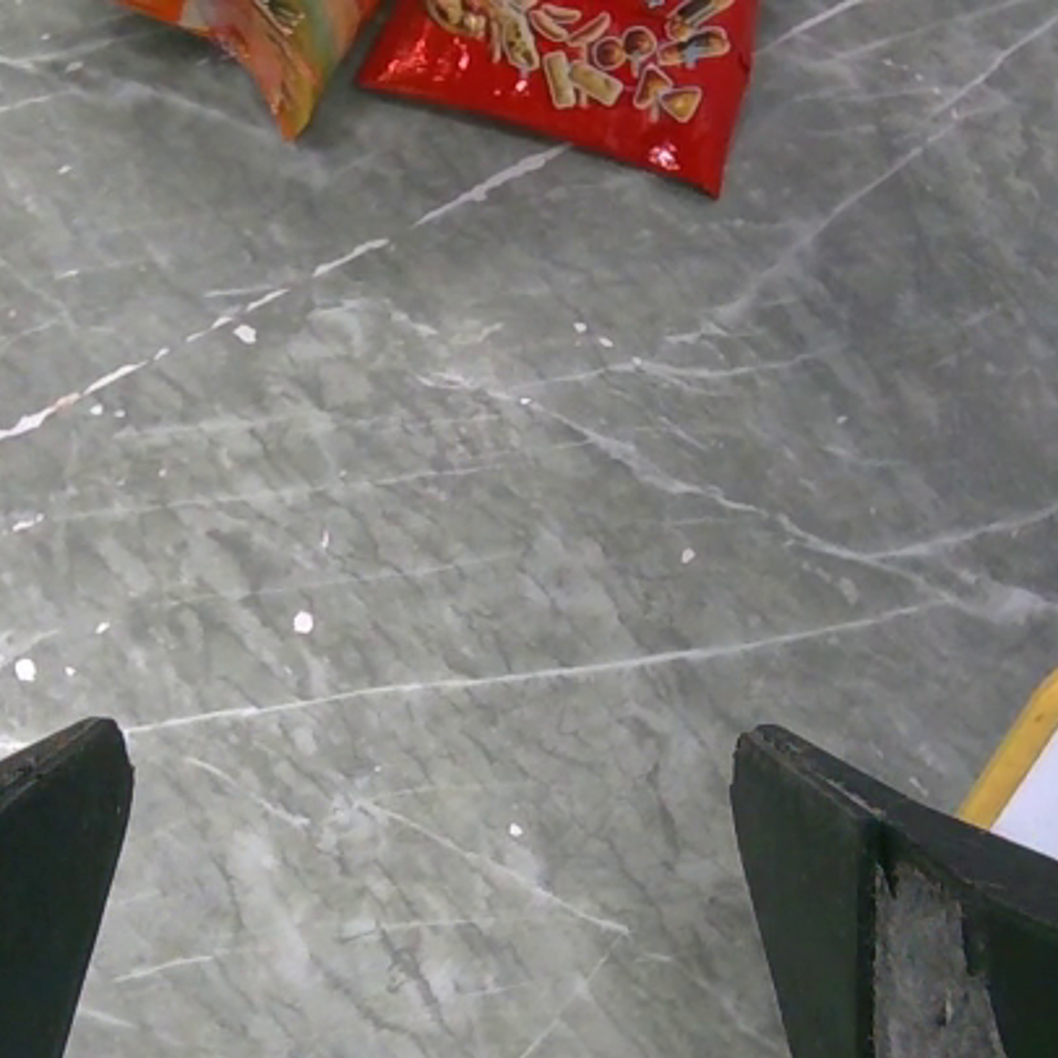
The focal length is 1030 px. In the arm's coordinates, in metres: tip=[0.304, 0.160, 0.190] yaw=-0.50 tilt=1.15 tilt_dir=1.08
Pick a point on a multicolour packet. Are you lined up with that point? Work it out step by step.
Multicolour packet: pixel (637, 79)
Going straight down, the gripper lands at: (479, 825)
Offset right in the image ≈ 0.058 m
Offset up in the image ≈ 0.264 m
Image right, in the arm's axes = (cos(yaw), sin(yaw)) = (cos(-0.50), sin(-0.50)) = (0.878, -0.479)
Image up, in the arm's axes = (-sin(yaw), cos(yaw)) = (0.479, 0.878)
Move = offset right * image right + offset up * image up = 0.058 * (0.878, -0.479) + 0.264 * (0.479, 0.878) = (0.177, 0.204) m
New position = tip + move = (0.304, 0.160) + (0.177, 0.204) = (0.481, 0.364) m
Distance to move = sqrt(0.177^2 + 0.204^2) = 0.270 m
Lined up (within 0.02 m)? 0.270 >= 0.02, so no
